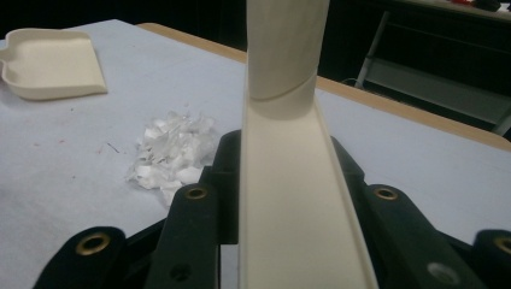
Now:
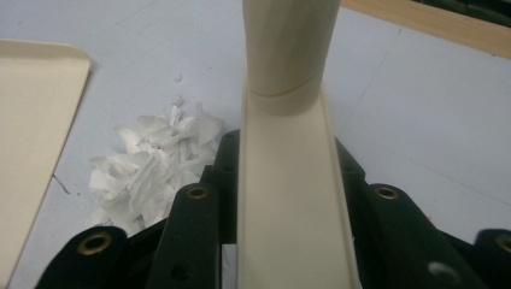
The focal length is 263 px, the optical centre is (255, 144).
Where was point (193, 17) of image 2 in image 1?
[196, 76]
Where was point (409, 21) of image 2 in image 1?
[332, 91]
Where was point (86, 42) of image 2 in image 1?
[125, 82]
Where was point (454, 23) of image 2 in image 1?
[359, 94]
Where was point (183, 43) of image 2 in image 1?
[189, 88]
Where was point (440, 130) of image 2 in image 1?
[340, 139]
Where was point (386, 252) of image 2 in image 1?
on the gripper
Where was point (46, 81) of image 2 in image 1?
[100, 99]
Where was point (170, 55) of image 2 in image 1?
[181, 93]
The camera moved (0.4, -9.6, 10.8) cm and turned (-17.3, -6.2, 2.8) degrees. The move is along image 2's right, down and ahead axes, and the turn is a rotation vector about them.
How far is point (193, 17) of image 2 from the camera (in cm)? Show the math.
In image 1: (196, 76)
Lens distortion: small
Without the rotation = (196, 76) rotated by (17.3, 6.2, -2.8) degrees = (214, -14)
Disparity in y = -14 - 17 = -31 px
Pixels from centre = -14 - 144 = -158 px
Depth = (focal length * move down - pixels from centre * move ahead) / disparity = (263 * (-9.6) - (-158) * 10.8) / (-31) = (-2524.8 - (-1706.4)) / (-31) = -818.4 / (-31) = 26.4 cm
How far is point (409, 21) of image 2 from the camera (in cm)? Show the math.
In image 1: (332, 91)
Lens distortion: small
Without the rotation = (332, 91) rotated by (17.3, 6.2, -2.8) degrees = (371, -10)
Disparity in x = 371 - 409 = -38 px
Pixels from centre = 371 - 255 = 116 px
Depth = (focal length * move right - pixels from centre * move ahead) / disparity = (263 * 0.4 - 116 * 10.8) / (-38) = (105.2 - 1252.8) / (-38) = -1147.6 / (-38) = 30.2 cm
